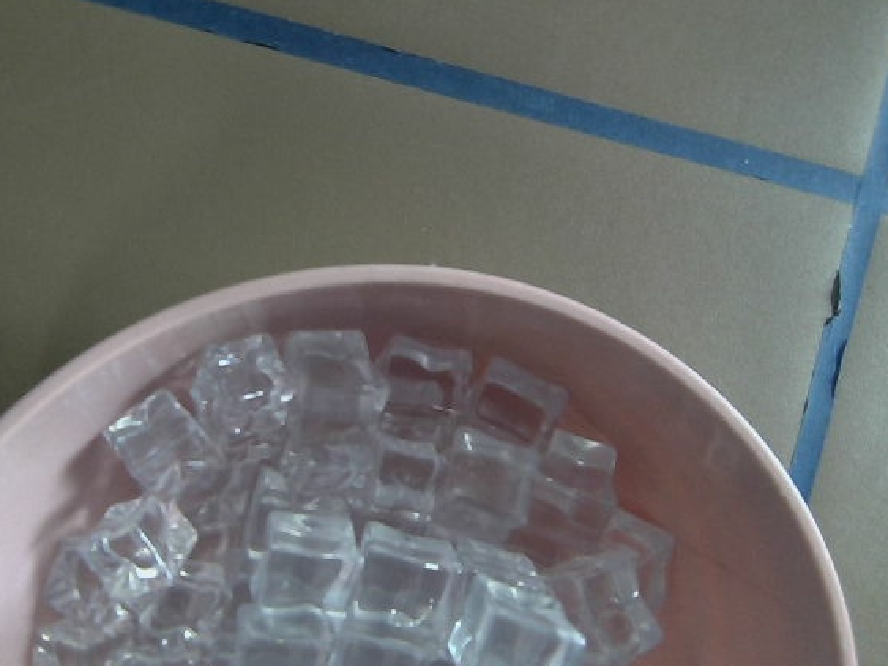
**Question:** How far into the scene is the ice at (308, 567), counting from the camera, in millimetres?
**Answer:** 180

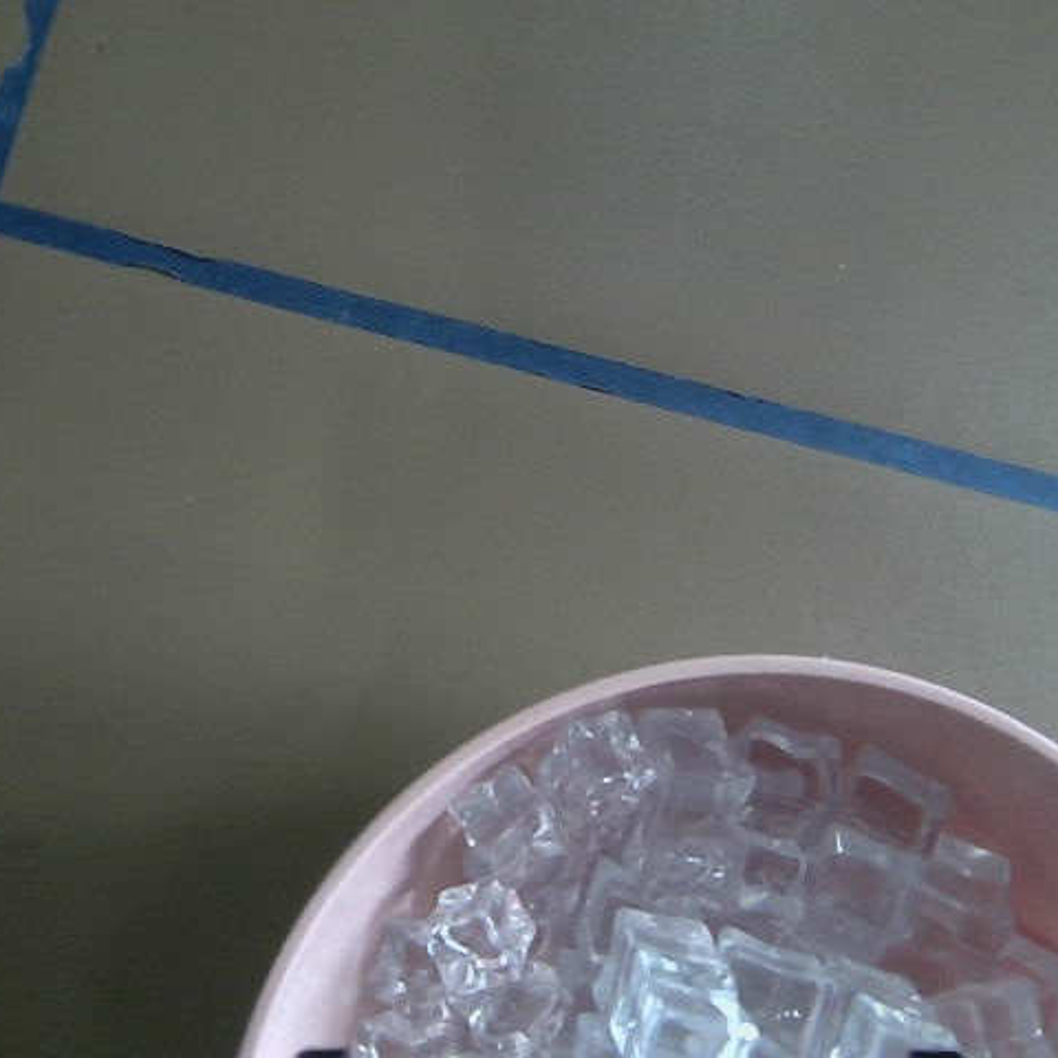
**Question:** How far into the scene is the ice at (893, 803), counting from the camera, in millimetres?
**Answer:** 241

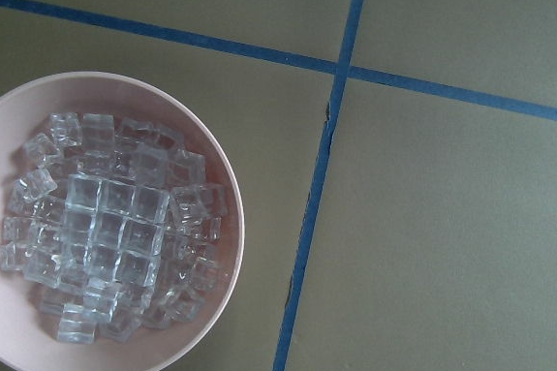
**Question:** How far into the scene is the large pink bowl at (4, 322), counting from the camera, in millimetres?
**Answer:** 314

